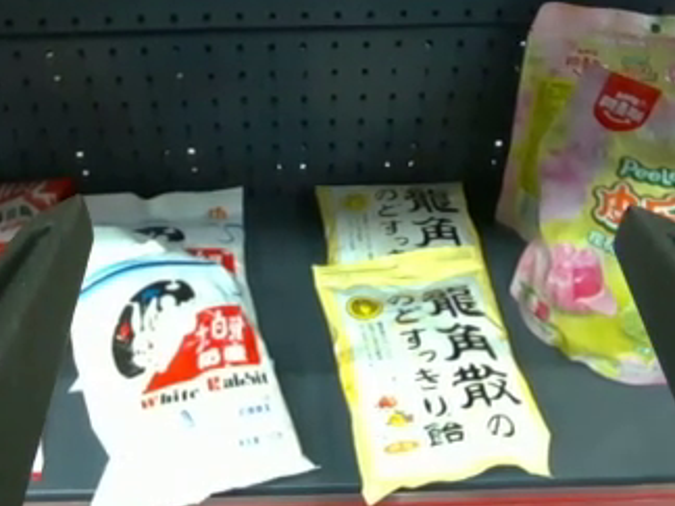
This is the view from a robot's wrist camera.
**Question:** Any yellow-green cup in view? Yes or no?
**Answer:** no

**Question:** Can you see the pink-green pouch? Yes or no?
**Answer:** yes

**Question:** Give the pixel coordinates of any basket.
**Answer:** I can't spot any basket.

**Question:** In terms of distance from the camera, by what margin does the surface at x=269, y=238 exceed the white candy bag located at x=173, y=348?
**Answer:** approximately 135mm

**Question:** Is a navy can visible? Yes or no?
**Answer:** no

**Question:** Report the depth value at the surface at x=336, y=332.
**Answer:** approximately 497mm

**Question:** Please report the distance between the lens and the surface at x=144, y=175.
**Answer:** approximately 589mm

